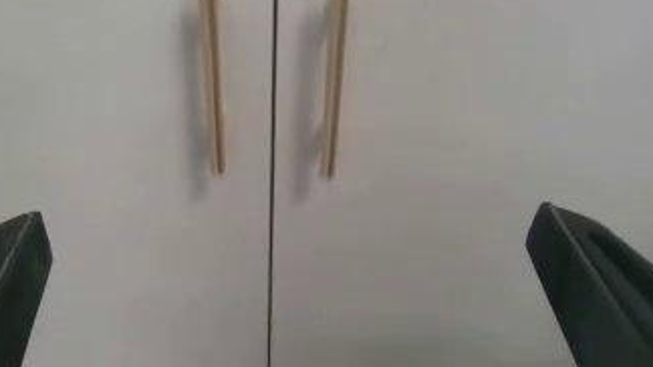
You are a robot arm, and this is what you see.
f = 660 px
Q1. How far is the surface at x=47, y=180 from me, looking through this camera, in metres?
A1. 0.476 metres

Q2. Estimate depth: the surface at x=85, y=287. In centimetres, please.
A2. 54.7 centimetres

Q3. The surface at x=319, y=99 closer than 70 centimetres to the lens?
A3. yes

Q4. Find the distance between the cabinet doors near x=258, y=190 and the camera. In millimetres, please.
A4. 495 millimetres

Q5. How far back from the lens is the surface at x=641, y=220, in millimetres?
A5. 543 millimetres

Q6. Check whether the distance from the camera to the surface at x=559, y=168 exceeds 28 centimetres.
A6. yes

